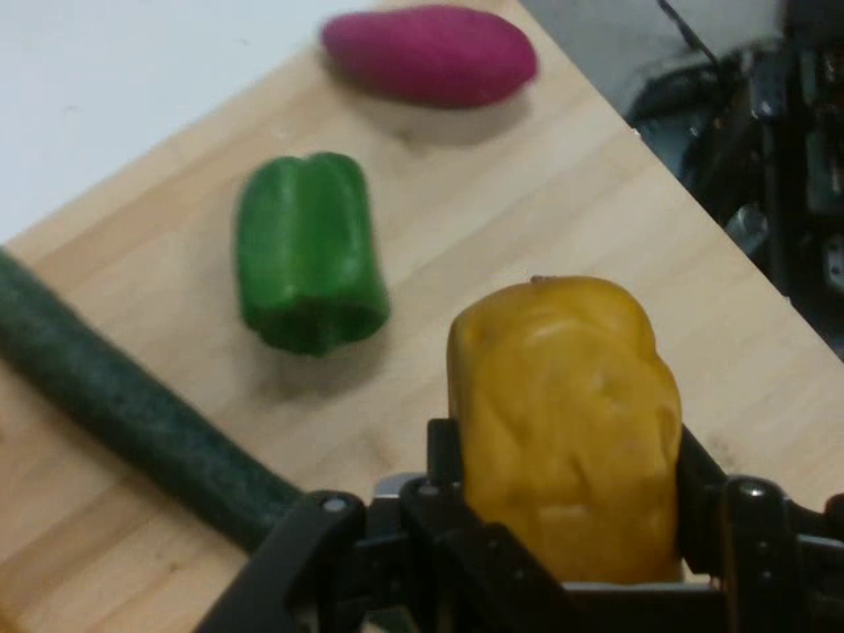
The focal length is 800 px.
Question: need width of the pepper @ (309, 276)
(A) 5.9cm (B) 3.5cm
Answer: A

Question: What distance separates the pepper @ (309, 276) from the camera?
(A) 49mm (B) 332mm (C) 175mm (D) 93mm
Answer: B

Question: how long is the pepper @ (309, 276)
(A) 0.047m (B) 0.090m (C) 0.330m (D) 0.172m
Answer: B

